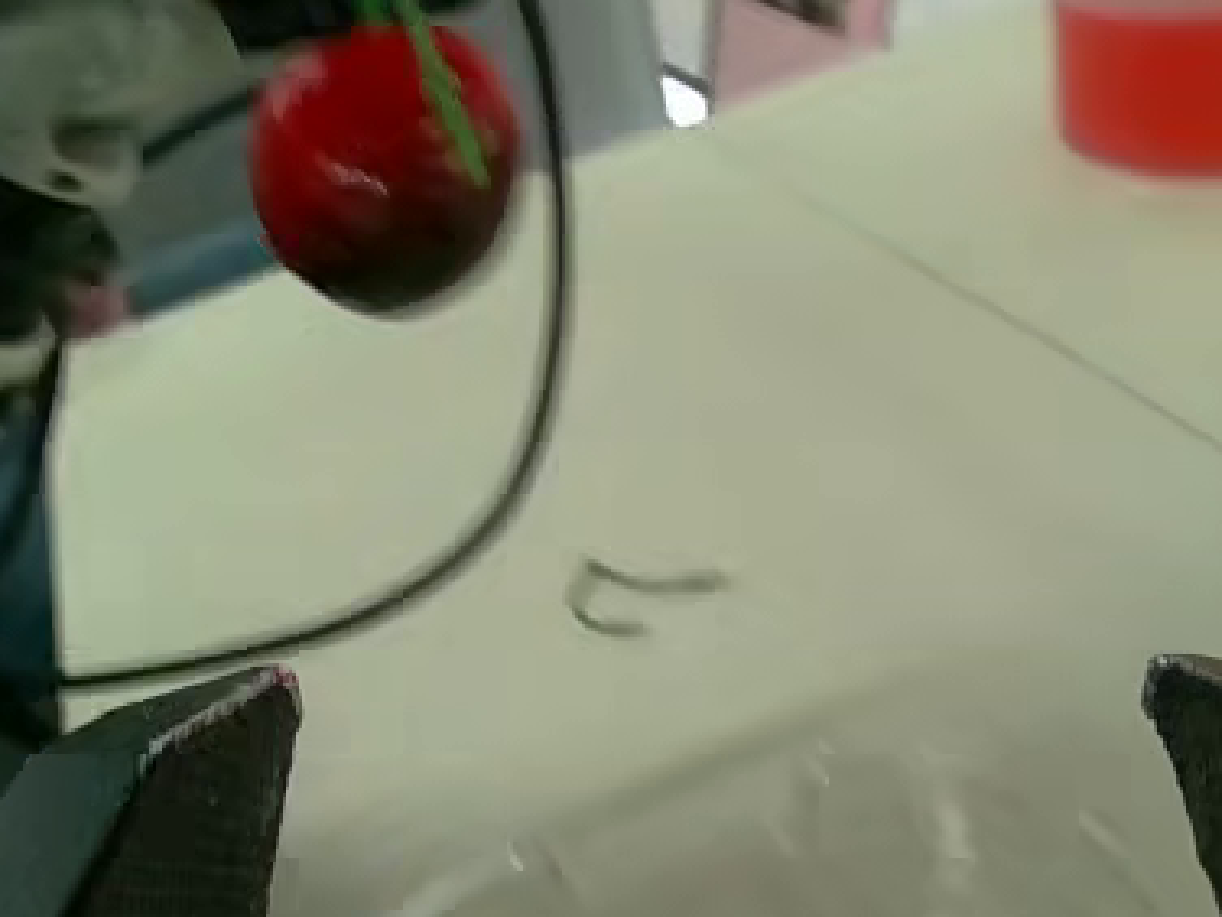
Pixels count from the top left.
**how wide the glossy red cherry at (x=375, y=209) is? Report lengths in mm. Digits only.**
31

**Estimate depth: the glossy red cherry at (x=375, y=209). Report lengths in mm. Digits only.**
148

